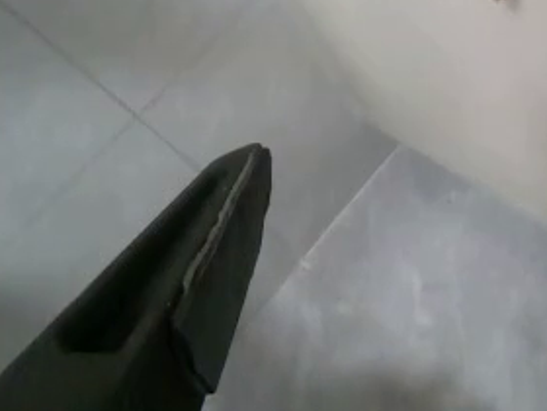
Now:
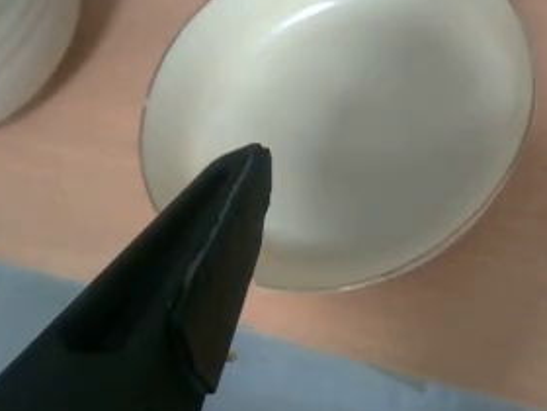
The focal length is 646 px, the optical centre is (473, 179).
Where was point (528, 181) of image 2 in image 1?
out of view
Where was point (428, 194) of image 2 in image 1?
out of view
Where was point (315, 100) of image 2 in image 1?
out of view
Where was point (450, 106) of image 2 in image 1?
out of view
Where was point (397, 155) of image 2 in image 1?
out of view
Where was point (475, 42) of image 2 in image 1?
out of view
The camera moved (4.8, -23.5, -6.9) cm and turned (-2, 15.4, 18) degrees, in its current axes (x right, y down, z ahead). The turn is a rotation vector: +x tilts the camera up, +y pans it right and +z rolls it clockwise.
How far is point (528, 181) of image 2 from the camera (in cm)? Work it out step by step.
Same point in image 1: out of view, so can't triangulate
Depth by eye ≈ 22.5 cm
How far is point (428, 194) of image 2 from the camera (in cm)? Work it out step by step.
Same point in image 1: out of view, so can't triangulate
Depth by eye ≈ 22.5 cm
